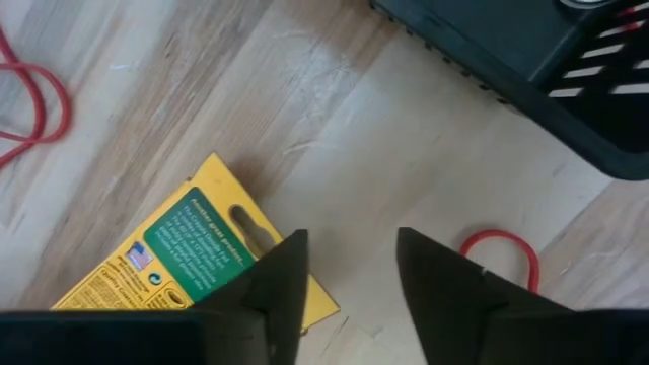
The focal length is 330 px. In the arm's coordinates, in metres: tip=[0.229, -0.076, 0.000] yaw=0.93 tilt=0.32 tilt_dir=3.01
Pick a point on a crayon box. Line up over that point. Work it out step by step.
Crayon box: at (317, 303)
Where the gripper would land: (360, 232)
Error right in the picture ≈ -0.015 m
Error up in the picture ≈ -0.026 m
Picture right, in the arm's axes = (cos(yaw), sin(yaw)) = (cos(0.93), sin(0.93)) = (0.598, 0.802)
Picture up, in the arm's axes = (-sin(yaw), cos(yaw)) = (-0.802, 0.598)
Move = error right × picture right + error up × picture up = -0.015 × (0.598, 0.802) + (-0.026) × (-0.802, 0.598) = (0.012, -0.028) m
Target = tip + move = (0.229, -0.076) + (0.012, -0.028) = (0.241, -0.104) m
Distance to move = √(0.012² + (-0.028)²) = 0.030 m
Lined up before the move (within 0.02 m)? 0.030 ≥ 0.02, so no
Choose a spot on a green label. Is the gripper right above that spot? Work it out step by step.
Green label: at (184, 258)
Where the gripper would land: (360, 232)
Error right in the picture ≈ -0.062 m
Error up in the picture ≈ -0.007 m
Picture right, in the arm's axes = (cos(yaw), sin(yaw)) = (cos(0.93), sin(0.93)) = (0.598, 0.802)
Picture up, in the arm's axes = (-sin(yaw), cos(yaw)) = (-0.802, 0.598)
Move = error right × picture right + error up × picture up = -0.062 × (0.598, 0.802) + (-0.007) × (-0.802, 0.598) = (-0.031, -0.054) m
Target = tip + move = (0.229, -0.076) + (-0.031, -0.054) = (0.198, -0.130) m
Distance to move = √((-0.031)² + (-0.054)²) = 0.062 m
Lined up (within 0.02 m)? 0.062 ≥ 0.02, so no
